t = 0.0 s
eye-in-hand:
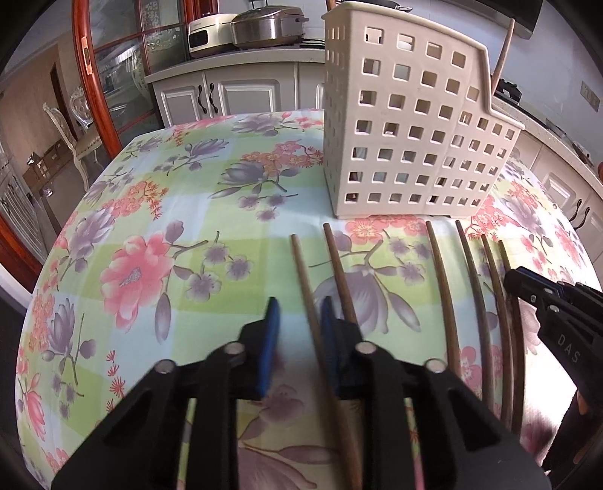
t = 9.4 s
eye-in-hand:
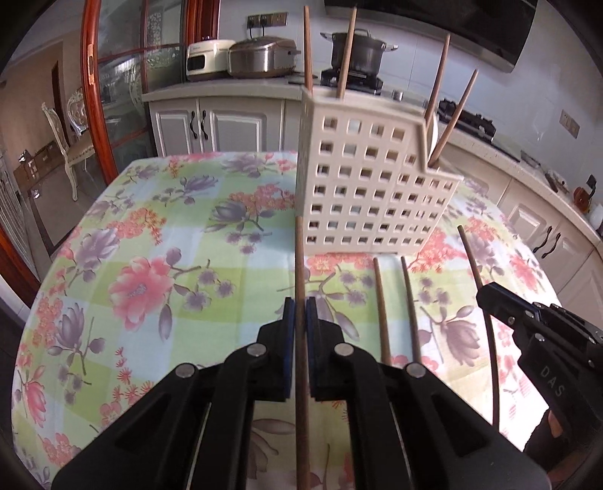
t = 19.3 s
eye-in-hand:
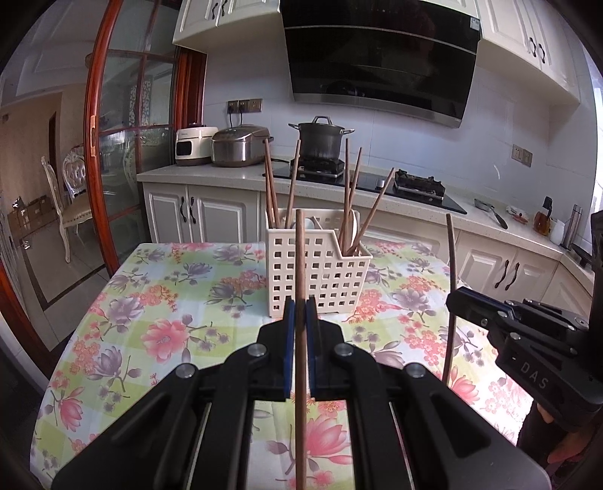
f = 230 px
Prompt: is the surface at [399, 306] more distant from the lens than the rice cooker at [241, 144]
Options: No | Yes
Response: No

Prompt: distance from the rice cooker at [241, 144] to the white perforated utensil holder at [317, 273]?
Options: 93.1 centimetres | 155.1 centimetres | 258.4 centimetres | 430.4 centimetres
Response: 93.1 centimetres

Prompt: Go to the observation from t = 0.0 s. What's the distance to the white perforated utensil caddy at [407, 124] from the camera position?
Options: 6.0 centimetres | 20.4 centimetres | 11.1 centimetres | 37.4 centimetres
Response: 11.1 centimetres

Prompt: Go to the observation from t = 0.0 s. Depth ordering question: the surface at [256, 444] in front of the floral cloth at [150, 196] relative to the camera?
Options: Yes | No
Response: Yes

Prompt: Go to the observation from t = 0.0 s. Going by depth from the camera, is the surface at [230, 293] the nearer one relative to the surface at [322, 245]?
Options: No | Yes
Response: Yes

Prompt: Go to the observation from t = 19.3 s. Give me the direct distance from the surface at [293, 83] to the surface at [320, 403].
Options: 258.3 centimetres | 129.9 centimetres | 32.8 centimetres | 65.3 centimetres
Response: 129.9 centimetres

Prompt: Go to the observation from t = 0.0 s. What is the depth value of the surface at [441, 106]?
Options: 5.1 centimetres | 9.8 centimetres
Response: 9.8 centimetres

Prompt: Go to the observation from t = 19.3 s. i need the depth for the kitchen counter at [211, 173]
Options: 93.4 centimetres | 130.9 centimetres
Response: 93.4 centimetres

